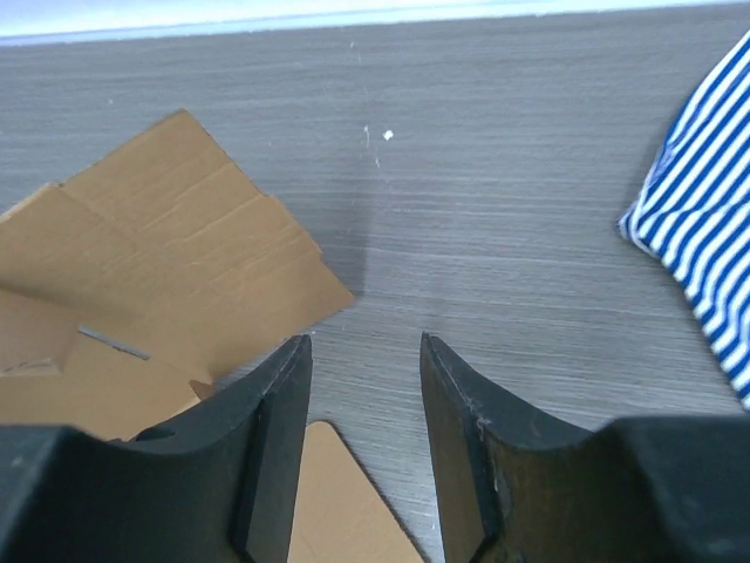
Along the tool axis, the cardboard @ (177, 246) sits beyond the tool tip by 7.5 centimeters.
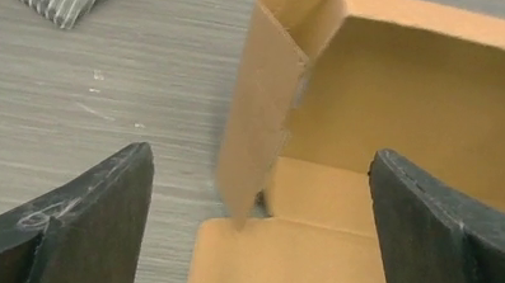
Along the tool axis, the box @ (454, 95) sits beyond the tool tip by 16.1 centimeters.
